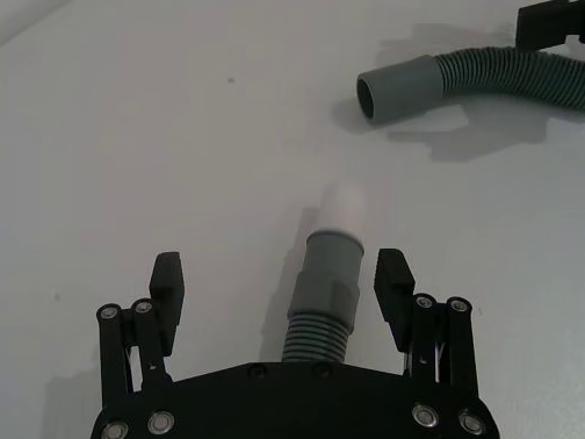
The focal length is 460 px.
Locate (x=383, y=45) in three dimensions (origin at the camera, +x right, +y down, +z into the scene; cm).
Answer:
(5.7, -10.9, 28.8)

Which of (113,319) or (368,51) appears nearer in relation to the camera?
(113,319)

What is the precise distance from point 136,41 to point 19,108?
3.10 inches

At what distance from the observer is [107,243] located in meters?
0.183

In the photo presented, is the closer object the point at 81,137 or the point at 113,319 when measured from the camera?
the point at 113,319

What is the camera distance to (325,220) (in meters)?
0.197

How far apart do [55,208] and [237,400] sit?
0.134m

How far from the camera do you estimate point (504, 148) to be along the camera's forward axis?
24.5cm

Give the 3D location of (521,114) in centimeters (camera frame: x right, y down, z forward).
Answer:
(12.9, -5.9, 26.4)

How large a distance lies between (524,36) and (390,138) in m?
0.073

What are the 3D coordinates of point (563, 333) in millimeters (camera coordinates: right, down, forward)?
(107, 45, 186)

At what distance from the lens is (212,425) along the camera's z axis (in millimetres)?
96

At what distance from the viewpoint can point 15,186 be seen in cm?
19.3

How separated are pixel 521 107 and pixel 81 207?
0.242m

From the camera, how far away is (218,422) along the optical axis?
96mm

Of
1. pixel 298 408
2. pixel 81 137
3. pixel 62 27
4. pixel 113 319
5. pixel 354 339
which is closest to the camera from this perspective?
pixel 298 408

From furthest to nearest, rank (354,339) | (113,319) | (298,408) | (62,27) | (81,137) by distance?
(62,27), (81,137), (354,339), (113,319), (298,408)

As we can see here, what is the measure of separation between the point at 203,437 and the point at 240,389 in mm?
13

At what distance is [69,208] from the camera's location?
19.0cm

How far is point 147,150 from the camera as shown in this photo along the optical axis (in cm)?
21.4

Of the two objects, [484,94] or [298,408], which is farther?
[484,94]

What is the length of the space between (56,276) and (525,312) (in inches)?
7.37

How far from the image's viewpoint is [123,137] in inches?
8.55
